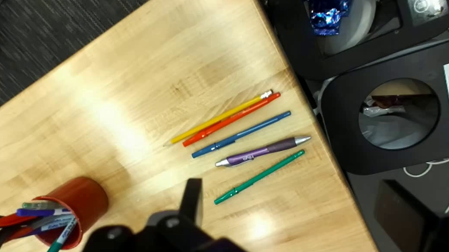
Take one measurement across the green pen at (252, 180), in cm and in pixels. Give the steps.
True span: about 15.4 cm
Edges: (214, 203), (304, 151)
Apparent span = sqrt((304 - 214)^2 + (203 - 151)^2) = 104 px
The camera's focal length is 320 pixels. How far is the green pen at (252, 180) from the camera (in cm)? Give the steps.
Distance = focal length * true span / apparent span = 320 * 15.4 / 104 = 47.4 cm
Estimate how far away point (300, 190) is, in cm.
45.2
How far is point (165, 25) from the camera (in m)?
0.41
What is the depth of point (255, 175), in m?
0.46
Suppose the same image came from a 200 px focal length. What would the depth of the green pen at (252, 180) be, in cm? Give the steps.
Distance = focal length * true span / apparent span = 200 * 15.4 / 104 = 29.6 cm
